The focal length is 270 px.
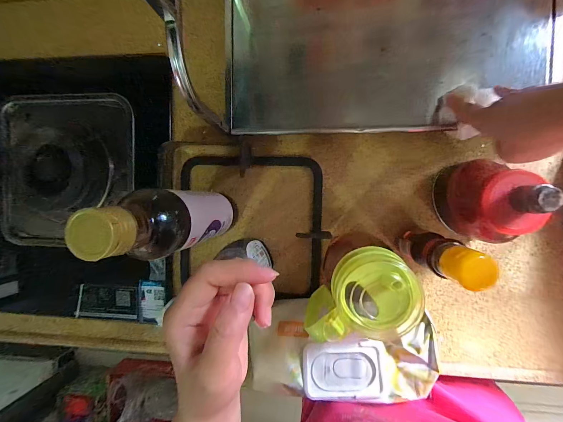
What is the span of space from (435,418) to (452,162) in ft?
0.984

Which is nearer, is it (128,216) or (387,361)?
(128,216)

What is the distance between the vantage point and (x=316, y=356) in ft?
1.077

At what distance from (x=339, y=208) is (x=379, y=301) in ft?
0.527

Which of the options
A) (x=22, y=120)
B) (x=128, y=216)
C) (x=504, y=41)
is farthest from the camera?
(x=22, y=120)

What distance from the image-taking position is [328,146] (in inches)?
15.20

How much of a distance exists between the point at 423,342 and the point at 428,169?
0.726ft

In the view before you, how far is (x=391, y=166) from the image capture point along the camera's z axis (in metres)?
0.377

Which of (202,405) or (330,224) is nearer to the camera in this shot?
(202,405)

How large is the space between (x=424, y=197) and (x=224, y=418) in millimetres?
340

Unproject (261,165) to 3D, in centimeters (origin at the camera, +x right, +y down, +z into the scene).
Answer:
(-3.0, -6.7, 39.9)

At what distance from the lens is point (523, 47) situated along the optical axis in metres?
0.316

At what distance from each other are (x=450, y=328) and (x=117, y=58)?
0.793 metres

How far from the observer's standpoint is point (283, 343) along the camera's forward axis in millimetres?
337

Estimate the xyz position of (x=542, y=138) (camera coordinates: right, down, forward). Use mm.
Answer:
(202, -56, 209)

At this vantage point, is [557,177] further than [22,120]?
No

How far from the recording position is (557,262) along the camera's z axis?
355 millimetres

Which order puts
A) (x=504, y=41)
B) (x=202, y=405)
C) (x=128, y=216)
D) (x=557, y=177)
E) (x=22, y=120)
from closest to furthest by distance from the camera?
(x=202, y=405) → (x=128, y=216) → (x=504, y=41) → (x=557, y=177) → (x=22, y=120)

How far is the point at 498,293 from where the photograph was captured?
367mm

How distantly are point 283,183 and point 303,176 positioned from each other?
0.030 metres

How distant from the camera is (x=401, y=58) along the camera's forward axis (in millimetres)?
599

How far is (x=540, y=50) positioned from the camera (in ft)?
1.027

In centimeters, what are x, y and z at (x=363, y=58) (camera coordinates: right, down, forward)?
(18.5, -34.6, 61.3)
